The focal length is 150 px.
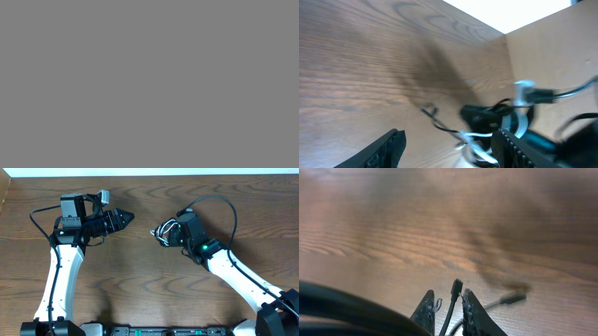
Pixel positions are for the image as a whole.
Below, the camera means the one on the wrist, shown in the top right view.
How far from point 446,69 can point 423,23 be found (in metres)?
0.159

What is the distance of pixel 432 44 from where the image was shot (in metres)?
0.471

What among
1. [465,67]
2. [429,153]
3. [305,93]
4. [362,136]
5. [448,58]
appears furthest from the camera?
[465,67]

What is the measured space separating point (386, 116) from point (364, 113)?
4.3 cm

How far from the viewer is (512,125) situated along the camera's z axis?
0.768 ft

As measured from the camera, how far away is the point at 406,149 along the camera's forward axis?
34.1 centimetres

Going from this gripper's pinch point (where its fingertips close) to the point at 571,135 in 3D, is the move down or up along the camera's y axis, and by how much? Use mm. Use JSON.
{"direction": "down", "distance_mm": 36}

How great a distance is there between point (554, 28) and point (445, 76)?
2.392 feet

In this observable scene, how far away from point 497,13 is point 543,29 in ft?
1.073

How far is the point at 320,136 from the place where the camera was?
23.7 centimetres

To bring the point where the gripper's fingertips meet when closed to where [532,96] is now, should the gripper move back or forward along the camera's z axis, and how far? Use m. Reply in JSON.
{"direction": "forward", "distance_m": 0.131}

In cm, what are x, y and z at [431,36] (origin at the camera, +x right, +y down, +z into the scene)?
(-5.8, -14.6, 47.0)

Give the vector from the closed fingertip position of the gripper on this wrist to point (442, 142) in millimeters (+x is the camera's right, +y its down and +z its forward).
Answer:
(-20, 131, 329)

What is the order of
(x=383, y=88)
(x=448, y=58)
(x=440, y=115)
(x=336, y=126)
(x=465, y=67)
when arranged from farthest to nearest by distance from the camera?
1. (x=465, y=67)
2. (x=448, y=58)
3. (x=440, y=115)
4. (x=383, y=88)
5. (x=336, y=126)

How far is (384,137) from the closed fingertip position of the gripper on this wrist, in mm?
37

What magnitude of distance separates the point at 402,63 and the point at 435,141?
0.731ft

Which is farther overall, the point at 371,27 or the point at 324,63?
the point at 371,27

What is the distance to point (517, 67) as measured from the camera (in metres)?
0.963

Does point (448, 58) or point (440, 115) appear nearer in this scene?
point (440, 115)

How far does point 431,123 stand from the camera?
407 millimetres

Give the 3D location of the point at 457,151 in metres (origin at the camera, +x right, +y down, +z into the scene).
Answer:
(0.024, 0.206, 0.463)

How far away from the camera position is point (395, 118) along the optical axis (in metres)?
0.334

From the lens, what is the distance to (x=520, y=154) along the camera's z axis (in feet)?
0.221

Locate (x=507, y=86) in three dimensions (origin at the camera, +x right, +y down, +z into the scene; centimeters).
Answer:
(33.4, 1.4, 87.4)

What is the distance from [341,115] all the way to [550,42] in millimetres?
986

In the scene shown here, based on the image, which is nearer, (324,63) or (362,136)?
(324,63)

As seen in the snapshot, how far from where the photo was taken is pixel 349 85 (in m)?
0.280
